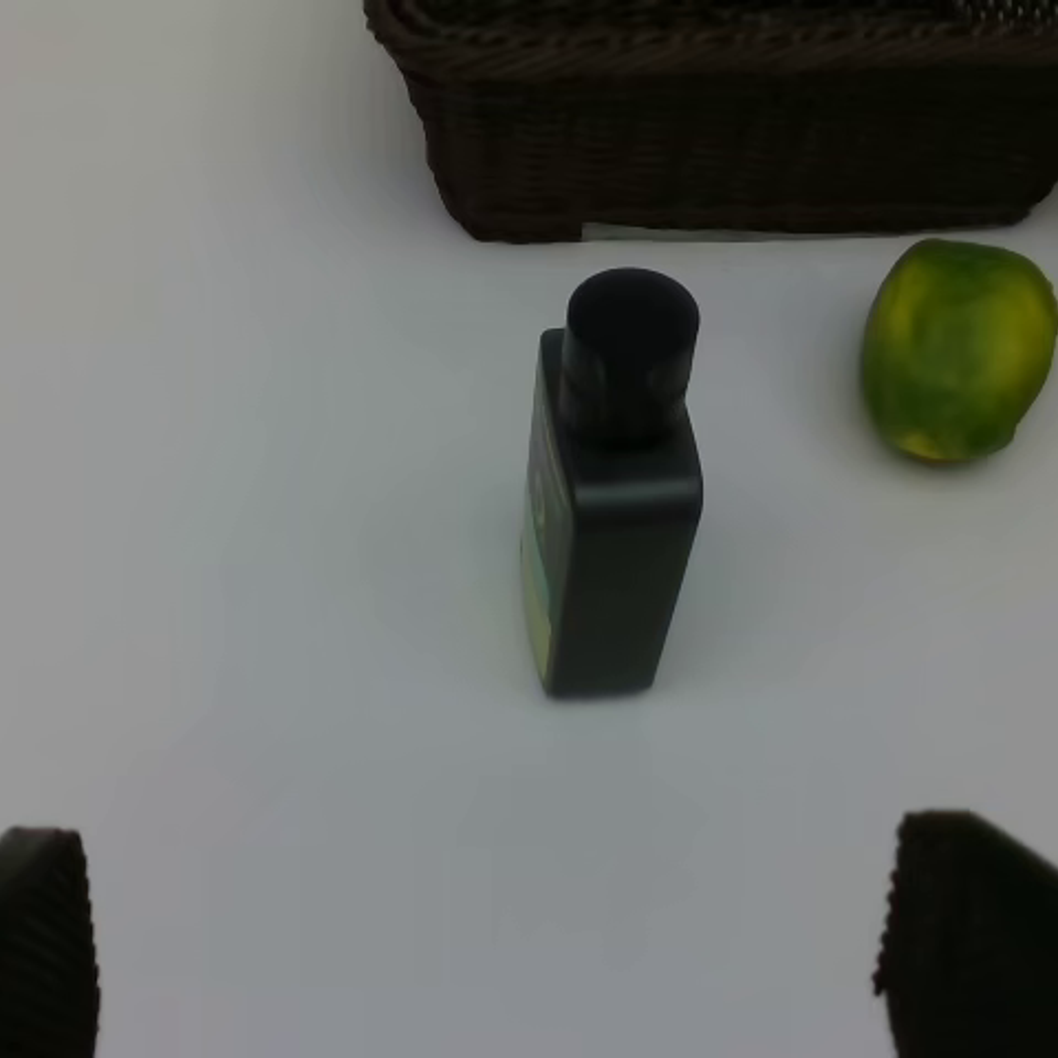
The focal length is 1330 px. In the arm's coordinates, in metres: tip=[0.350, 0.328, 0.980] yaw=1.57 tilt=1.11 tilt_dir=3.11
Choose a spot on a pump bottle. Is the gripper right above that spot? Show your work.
Pump bottle: pixel (609, 499)
Where the gripper would land: below the picture
Error right in the picture ≈ 0.046 m
Error up in the picture ≈ 0.166 m
Picture right, in the arm's axes = (cos(yaw), sin(yaw)) = (cos(1.57), sin(1.57)) = (0.001, 1.000)
Picture up, in the arm's axes = (-sin(yaw), cos(yaw)) = (-1.000, 0.001)
Move = error right * picture right + error up * picture up = 0.046 * (0.001, 1.000) + 0.166 * (-1.000, 0.001) = (-0.166, 0.046) m
Goal = tip + move = (0.350, 0.328) + (-0.166, 0.046) = (0.184, 0.374) m
Distance to move = sqrt((-0.166)^2 + 0.046^2) = 0.172 m
Lined up (within 0.02 m)? 0.172 >= 0.02, so no
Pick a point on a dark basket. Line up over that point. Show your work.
Dark basket: pixel (750, 133)
Where the gripper would land: below the picture
Error right in the picture ≈ 0.116 m
Error up in the picture ≈ 0.363 m
Picture right, in the arm's axes = (cos(yaw), sin(yaw)) = (cos(1.57), sin(1.57)) = (0.001, 1.000)
Picture up, in the arm's axes = (-sin(yaw), cos(yaw)) = (-1.000, 0.001)
Move = error right * picture right + error up * picture up = 0.116 * (0.001, 1.000) + 0.363 * (-1.000, 0.001) = (-0.363, 0.116) m
Goal = tip + move = (0.350, 0.328) + (-0.363, 0.116) = (-0.013, 0.444) m
Distance to move = sqrt((-0.363)^2 + 0.116^2) = 0.381 m
Lined up already (within 0.02 m)? 0.381 >= 0.02, so no
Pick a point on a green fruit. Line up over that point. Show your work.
Green fruit: pixel (957, 349)
Where the gripper would land: below the picture
Error right in the picture ≈ 0.173 m
Error up in the picture ≈ 0.268 m
Picture right, in the arm's axes = (cos(yaw), sin(yaw)) = (cos(1.57), sin(1.57)) = (0.001, 1.000)
Picture up, in the arm's axes = (-sin(yaw), cos(yaw)) = (-1.000, 0.001)
Move = error right * picture right + error up * picture up = 0.173 * (0.001, 1.000) + 0.268 * (-1.000, 0.001) = (-0.268, 0.173) m
Goal = tip + move = (0.350, 0.328) + (-0.268, 0.173) = (0.082, 0.501) m
Distance to move = sqrt((-0.268)^2 + 0.173^2) = 0.319 m
Lined up already (within 0.02 m)? 0.319 >= 0.02, so no
